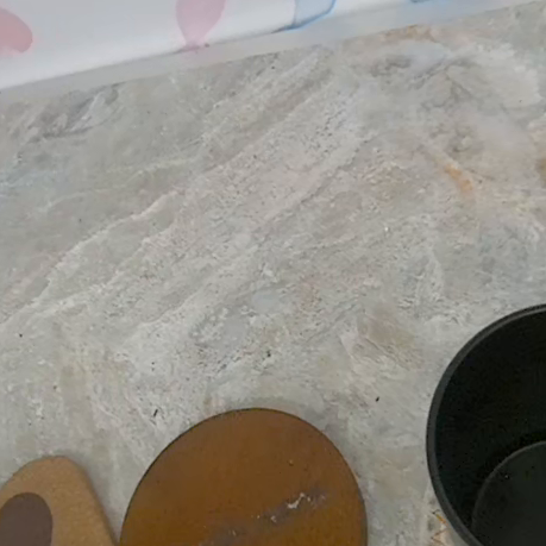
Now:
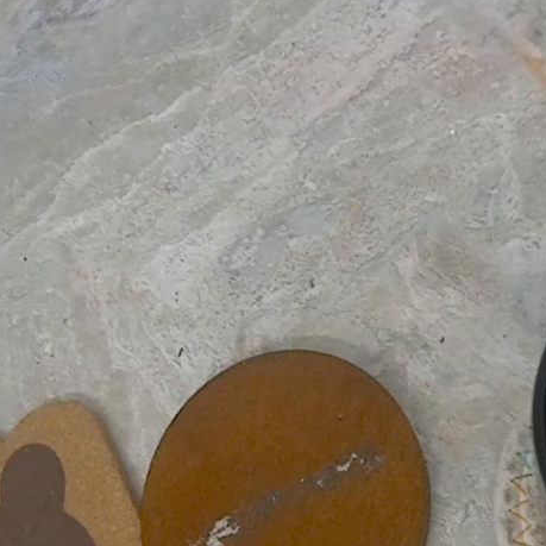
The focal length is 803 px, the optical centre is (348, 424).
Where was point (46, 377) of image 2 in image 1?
[37, 436]
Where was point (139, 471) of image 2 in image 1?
[118, 514]
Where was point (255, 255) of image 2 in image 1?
[220, 330]
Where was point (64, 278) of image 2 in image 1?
[54, 352]
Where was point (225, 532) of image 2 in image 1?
out of view
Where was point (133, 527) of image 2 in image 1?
out of view
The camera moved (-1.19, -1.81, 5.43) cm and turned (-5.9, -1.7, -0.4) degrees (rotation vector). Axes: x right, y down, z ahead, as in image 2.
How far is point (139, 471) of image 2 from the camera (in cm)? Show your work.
Same point in image 1: (118, 514)
Lens distortion: small, but non-square pixels can throw off triangulation
Estimated depth ≈ 33.6 cm
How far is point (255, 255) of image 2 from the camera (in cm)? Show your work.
Same point in image 1: (220, 330)
Lens distortion: small, but non-square pixels can throw off triangulation
Estimated depth ≈ 35.0 cm
